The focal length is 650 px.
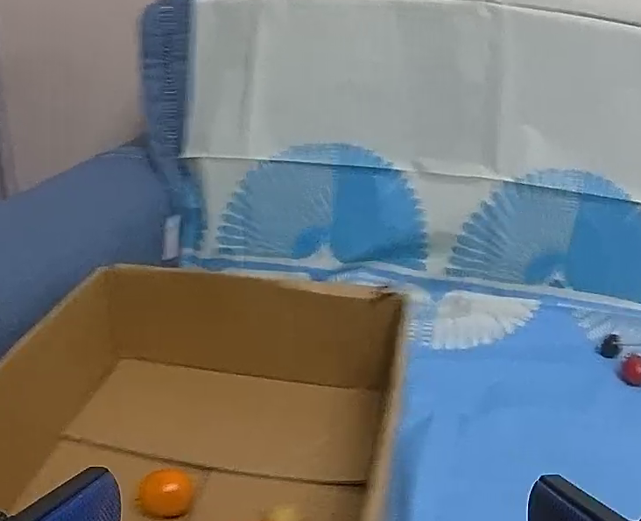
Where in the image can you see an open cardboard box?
[384, 403]

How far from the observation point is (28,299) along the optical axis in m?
0.56

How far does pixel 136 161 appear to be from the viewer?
0.86 meters

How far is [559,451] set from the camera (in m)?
0.54

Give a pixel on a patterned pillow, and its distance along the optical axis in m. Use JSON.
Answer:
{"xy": [551, 131], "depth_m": 0.750}

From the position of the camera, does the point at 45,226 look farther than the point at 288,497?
Yes

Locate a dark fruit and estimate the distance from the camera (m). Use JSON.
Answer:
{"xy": [609, 343], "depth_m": 0.673}

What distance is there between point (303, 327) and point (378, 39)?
395 mm

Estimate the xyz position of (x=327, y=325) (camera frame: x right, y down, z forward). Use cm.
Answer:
(0.6, 5.7, 57.5)

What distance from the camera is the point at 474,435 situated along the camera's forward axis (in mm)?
565

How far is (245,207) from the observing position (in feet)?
2.77

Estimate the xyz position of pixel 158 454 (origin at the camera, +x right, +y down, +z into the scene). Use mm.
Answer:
(-133, 155, 504)

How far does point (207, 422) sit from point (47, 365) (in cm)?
14.6

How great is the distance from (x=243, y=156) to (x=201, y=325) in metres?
0.30

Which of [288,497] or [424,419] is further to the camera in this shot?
[424,419]

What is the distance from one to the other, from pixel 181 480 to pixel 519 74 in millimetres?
593

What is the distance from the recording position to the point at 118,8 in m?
1.01

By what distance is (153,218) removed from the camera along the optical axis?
794 mm

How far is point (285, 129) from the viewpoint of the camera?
0.82 metres

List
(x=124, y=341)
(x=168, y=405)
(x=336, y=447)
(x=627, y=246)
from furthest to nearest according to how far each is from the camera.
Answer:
(x=627, y=246)
(x=124, y=341)
(x=168, y=405)
(x=336, y=447)
